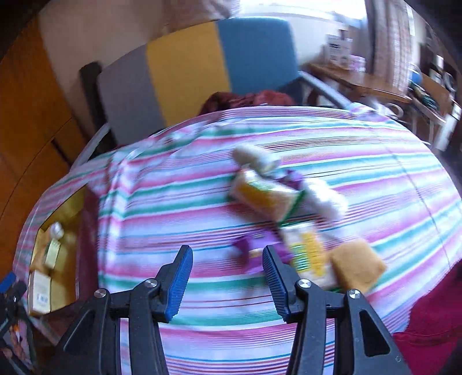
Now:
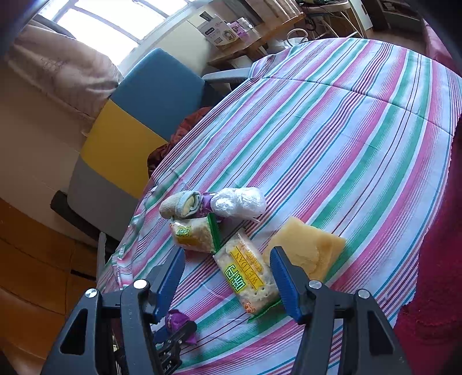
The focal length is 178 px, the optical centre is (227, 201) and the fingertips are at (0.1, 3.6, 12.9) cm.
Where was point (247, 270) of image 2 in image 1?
[313, 257]
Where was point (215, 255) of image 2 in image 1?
[283, 228]
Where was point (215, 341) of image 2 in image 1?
[233, 309]
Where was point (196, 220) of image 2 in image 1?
[280, 186]
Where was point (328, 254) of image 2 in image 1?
[379, 275]
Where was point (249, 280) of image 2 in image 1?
[313, 266]
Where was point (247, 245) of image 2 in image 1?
[318, 236]
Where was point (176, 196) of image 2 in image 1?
[261, 151]
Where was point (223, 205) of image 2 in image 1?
[317, 193]
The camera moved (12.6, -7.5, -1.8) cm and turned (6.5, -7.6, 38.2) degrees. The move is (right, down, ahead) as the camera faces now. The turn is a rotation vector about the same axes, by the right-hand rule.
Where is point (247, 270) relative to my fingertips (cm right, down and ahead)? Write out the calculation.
In image 1: (313, 257)
Lens distortion: too large to triangulate
Depth by eye: about 17.9 cm
Right of the camera: about 2.2 cm
Down from the camera: about 7.5 cm
Offset = (right, down, depth) - fingertips = (2.2, 7.5, 17.9) - (0.1, 3.6, 12.9) = (2.1, 3.9, 5.0) cm
If I closed now, would that point be between the fingertips? no
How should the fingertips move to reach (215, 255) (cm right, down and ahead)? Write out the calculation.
In image 1: (283, 228)
Lens distortion: small
With the camera's turn undone = (283, 228) rotated by (-6.5, 7.6, -38.2) degrees = (321, 198)
Disparity in x = 321 - 215 = 106 px
Pixels from centre = 321 - 227 = 94 px
Depth = (focal length * move right - pixels from centre * move ahead) / disparity = (178 * 12.6 - 94 * (-1.8)) / 106 = (2242.8 - (-169.2)) / 106 = 2412 / 106 = 22.8 cm
Right of the camera: about -1.5 cm
Down from the camera: about 7.2 cm
Offset = (right, down, depth) - fingertips = (-1.5, 7.2, 22.8) - (0.1, 3.6, 12.9) = (-1.6, 3.6, 9.9) cm
If I closed now, would that point be between the fingertips? no
